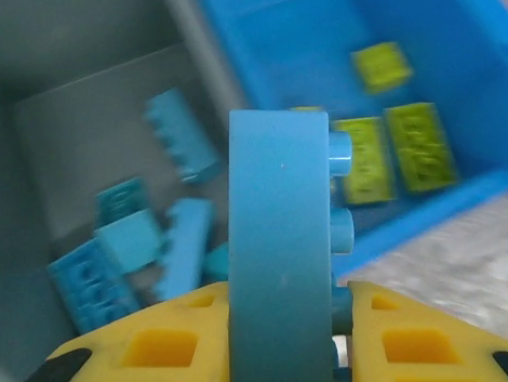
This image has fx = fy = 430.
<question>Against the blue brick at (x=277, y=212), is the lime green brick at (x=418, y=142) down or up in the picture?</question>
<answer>up</answer>
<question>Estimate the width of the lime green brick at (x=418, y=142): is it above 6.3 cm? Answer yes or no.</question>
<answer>no</answer>
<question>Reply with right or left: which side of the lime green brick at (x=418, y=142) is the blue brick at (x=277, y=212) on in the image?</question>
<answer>left</answer>
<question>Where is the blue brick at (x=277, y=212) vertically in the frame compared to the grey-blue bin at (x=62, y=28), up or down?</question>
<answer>down</answer>
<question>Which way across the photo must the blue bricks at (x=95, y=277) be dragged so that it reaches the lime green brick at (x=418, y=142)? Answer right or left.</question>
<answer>right</answer>
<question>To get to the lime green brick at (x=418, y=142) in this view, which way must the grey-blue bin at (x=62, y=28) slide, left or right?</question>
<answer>right</answer>
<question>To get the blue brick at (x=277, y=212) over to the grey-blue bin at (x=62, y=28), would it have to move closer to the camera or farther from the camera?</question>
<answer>farther</answer>
